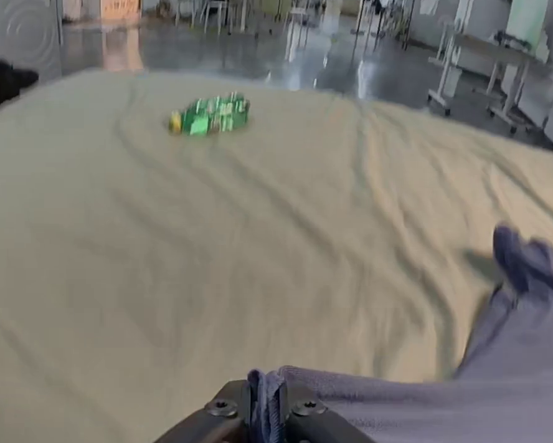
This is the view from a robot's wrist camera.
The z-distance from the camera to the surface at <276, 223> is 43.2 cm.
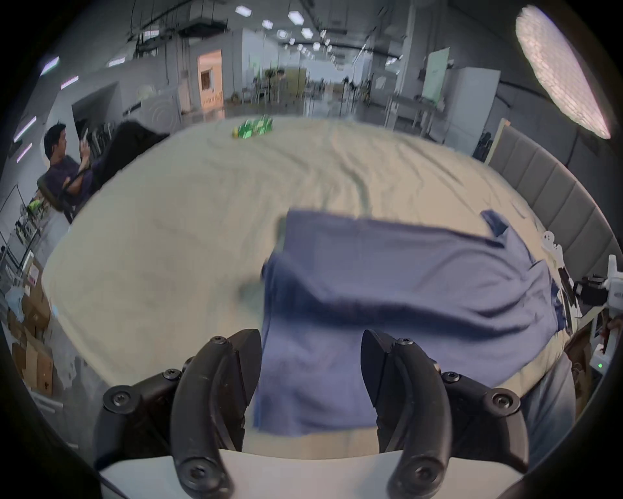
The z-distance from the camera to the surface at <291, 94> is 455.4 cm.
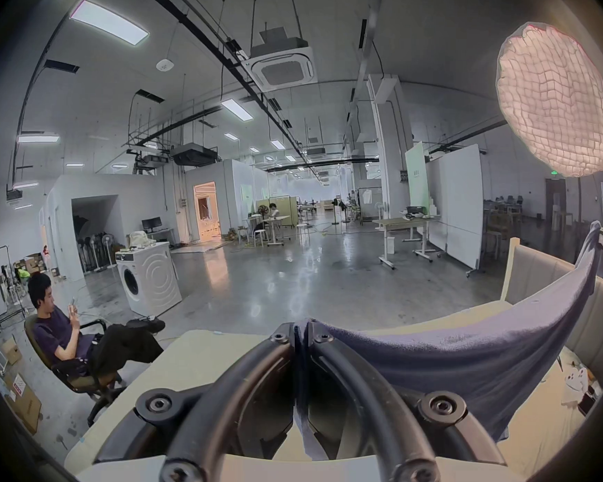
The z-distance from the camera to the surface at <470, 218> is 212.2 cm.
